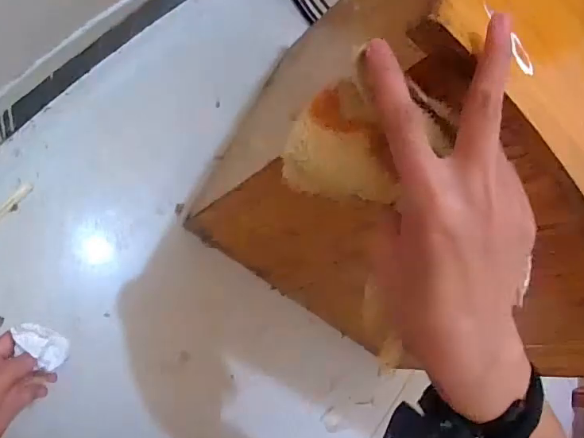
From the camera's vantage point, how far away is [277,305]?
691mm

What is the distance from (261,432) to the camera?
628 mm

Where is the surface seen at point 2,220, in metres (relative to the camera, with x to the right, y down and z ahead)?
(-0.351, -0.006, 0.525)

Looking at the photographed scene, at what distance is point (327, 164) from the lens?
10.52 inches

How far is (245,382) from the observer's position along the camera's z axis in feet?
2.089

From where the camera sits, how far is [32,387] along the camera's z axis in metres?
0.388

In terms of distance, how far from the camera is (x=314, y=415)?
2.232 ft

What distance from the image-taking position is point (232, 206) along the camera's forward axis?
50.3cm

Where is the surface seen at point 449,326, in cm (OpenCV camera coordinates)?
(7.7, 4.8, 22.2)

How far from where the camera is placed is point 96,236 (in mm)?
576

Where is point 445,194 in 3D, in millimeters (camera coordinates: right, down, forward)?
(68, -12, 209)

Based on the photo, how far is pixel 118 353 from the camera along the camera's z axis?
1.830 feet
